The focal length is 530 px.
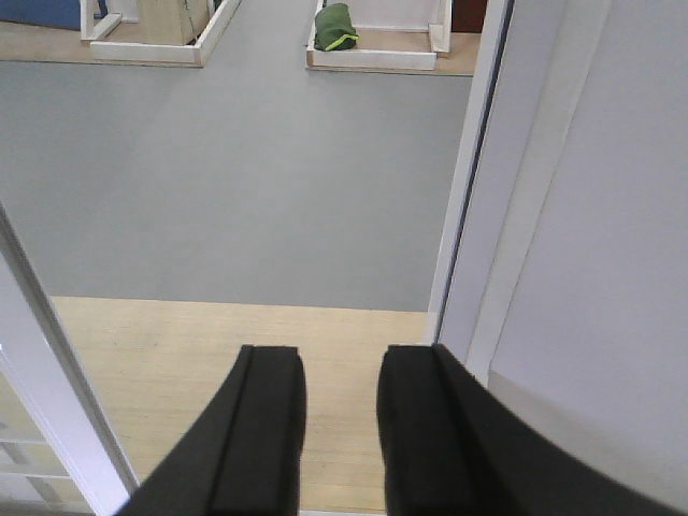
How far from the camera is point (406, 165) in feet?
6.61

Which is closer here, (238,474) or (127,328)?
(238,474)

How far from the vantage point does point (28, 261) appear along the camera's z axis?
54.7 cm

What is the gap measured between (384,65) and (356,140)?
76.0cm

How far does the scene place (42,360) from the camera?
2.061 feet

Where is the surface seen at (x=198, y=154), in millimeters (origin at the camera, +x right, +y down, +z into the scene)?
(-558, -328, 2055)

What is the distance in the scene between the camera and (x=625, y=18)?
0.36m

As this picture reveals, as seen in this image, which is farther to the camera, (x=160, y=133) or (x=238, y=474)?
(x=160, y=133)

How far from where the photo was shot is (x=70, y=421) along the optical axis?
0.73m

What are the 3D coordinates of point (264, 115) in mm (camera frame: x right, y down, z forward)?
(-340, -537, 2312)

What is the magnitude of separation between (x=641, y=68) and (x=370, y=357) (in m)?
1.04

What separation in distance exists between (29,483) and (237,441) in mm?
1003

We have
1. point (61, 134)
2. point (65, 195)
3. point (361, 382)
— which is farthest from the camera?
point (61, 134)

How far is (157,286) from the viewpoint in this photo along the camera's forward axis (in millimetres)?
1490

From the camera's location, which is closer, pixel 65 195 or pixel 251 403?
pixel 251 403

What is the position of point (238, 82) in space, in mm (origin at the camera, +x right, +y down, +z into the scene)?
(-509, -759, 2583)

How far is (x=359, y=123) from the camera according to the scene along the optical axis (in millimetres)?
2267

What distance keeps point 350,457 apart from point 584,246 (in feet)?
2.63

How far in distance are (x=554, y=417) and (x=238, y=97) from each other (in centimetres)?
213.5

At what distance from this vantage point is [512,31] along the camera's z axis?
0.36m

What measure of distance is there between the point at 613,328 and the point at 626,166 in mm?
198

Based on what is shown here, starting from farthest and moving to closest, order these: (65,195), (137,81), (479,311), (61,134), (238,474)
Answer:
(137,81), (61,134), (65,195), (479,311), (238,474)

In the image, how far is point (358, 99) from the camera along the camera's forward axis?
8.011ft
